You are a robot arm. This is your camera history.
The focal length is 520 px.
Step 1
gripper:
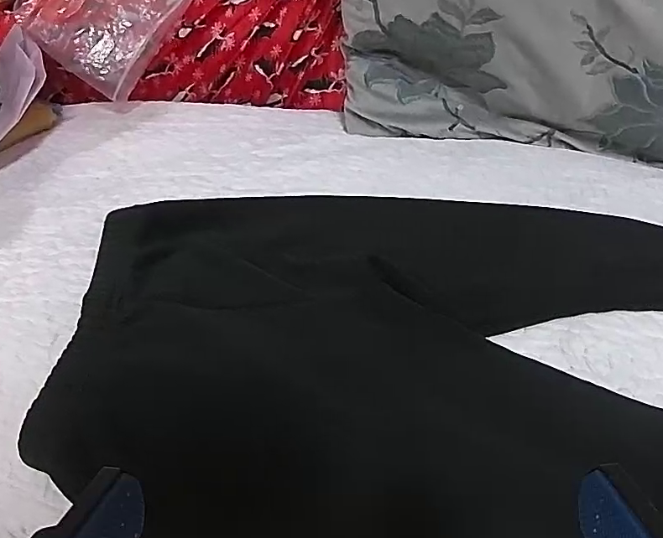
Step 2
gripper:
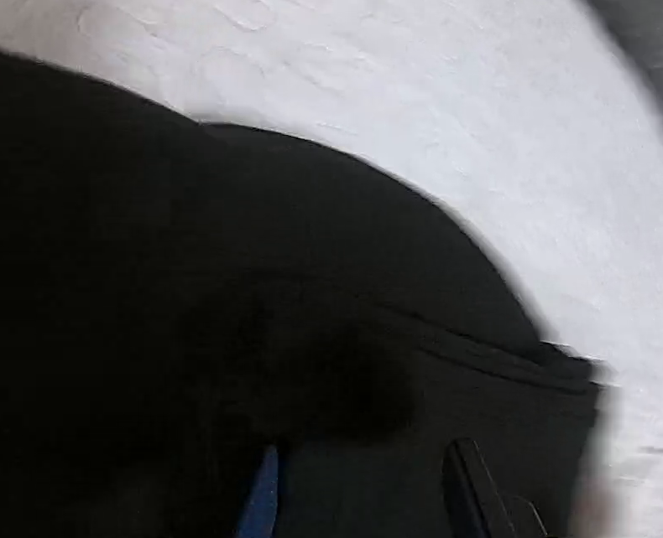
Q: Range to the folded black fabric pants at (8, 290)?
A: ~9.8cm
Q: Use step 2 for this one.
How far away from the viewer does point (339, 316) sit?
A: ~14.5cm
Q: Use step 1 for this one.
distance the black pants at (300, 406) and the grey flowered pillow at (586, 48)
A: ~42.7cm
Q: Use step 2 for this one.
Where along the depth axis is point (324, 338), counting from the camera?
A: ~14.1cm
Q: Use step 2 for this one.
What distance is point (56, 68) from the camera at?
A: ~11.2cm
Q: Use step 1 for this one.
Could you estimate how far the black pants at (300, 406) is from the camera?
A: ~24.9cm
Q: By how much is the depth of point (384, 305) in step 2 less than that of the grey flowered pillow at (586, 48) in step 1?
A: 27.5cm
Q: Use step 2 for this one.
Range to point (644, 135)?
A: ~36.5cm
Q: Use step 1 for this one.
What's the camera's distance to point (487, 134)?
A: ~52.1cm
